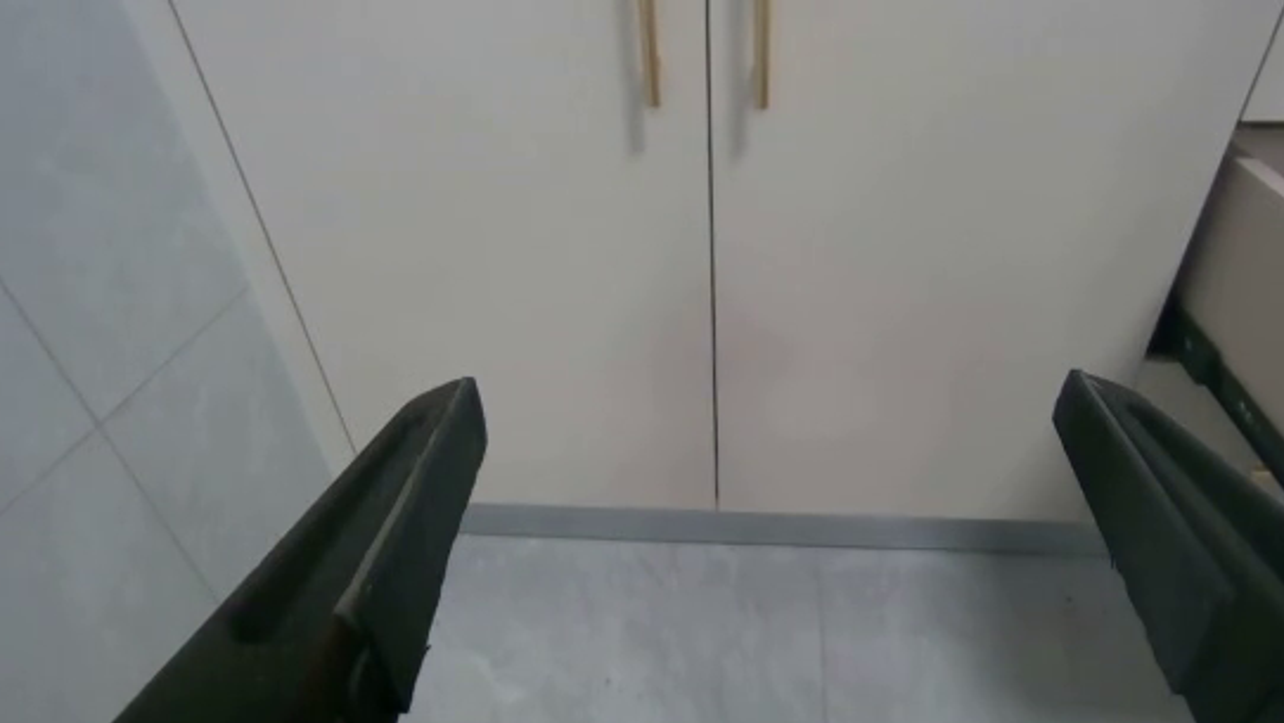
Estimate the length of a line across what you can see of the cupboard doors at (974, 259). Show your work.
True size: about 42.2 cm
Edge pixels: (716, 259), (1178, 259)
Size in pixels = 1178 - 716 = 462 px
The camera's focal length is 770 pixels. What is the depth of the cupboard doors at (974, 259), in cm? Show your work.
Depth = focal length * true size / size in pixels = 770 * 42.2 / 462 = 70.3 cm
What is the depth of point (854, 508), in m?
0.927
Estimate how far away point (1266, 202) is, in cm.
59.6
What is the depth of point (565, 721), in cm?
84.7
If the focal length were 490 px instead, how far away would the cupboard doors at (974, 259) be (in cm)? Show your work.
Depth = focal length * true size / size in pixels = 490 * 42.2 / 462 = 44.8 cm
